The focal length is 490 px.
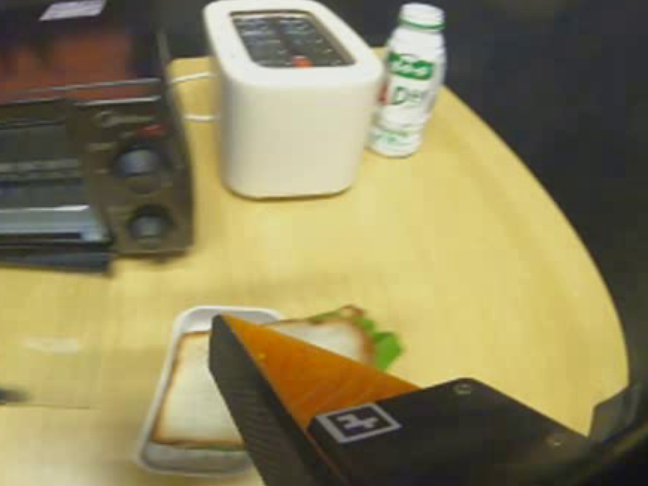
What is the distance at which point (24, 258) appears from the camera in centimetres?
33.9

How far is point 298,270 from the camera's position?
15.72 inches

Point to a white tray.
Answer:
(167, 459)

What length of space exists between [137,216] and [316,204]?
0.18m

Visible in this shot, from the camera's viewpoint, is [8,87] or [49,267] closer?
[8,87]

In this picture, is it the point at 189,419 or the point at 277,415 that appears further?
the point at 189,419

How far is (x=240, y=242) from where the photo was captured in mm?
409

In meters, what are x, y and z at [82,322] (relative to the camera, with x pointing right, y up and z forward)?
(-0.175, -0.074, 0.334)

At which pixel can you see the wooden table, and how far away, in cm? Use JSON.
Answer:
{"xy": [465, 261], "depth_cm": 42.7}

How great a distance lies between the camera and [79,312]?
338mm

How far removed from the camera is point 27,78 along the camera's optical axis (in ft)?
0.78

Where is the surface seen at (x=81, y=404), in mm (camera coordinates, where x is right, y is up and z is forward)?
(-151, -135, 293)

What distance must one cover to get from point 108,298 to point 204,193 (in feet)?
0.49

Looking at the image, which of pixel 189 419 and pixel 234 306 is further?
pixel 234 306

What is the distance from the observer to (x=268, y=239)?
1.364ft

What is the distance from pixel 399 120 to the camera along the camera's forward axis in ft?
1.51

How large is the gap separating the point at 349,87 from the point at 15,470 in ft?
1.26

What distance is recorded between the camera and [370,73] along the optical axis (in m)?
0.35

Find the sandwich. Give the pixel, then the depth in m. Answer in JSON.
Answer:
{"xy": [200, 395], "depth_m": 0.266}

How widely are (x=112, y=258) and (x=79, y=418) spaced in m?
0.14
